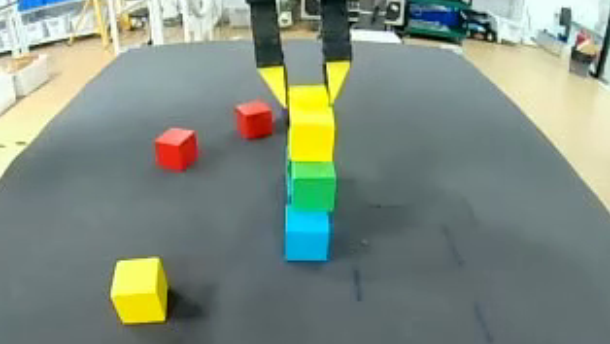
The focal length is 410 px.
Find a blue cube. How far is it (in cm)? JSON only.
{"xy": [307, 228], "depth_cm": 28.1}
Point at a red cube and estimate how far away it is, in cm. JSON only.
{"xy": [177, 142], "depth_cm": 37.4}
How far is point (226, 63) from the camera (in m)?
0.636
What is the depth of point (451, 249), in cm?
30.6
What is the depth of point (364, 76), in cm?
58.8
